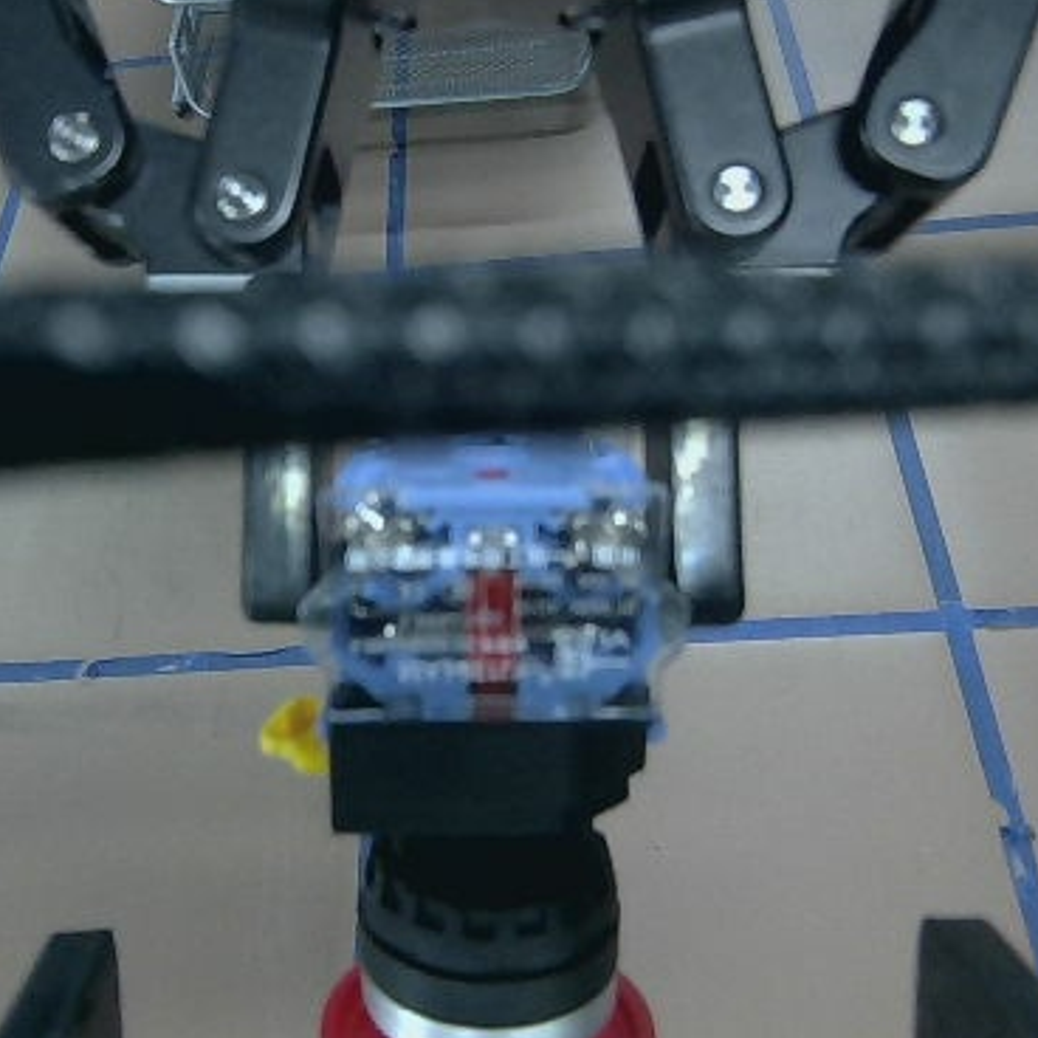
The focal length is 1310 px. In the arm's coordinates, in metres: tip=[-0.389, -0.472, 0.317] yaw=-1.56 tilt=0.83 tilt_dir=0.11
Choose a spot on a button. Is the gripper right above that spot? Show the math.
Button: pixel (483, 760)
Spot straight below the gripper: below the image
Error right in the image ≈ -0.003 m
Error up in the image ≈ 0.041 m
Image right, in the arm's axes = (cos(yaw), sin(yaw)) = (cos(-1.56), sin(-1.56)) = (0.011, -1.000)
Image up, in the arm's axes = (-sin(yaw), cos(yaw)) = (1.000, 0.011)
Move = error right × image right + error up × image up = -0.003 × (0.011, -1.000) + 0.041 × (1.000, 0.011) = (0.041, 0.003) m
Target = tip + move = (-0.389, -0.472) + (0.041, 0.003) = (-0.348, -0.469) m
Distance to move = √(0.041² + 0.003²) = 0.041 m
Lined up (within 0.02 m)? 0.041 ≥ 0.02, so no
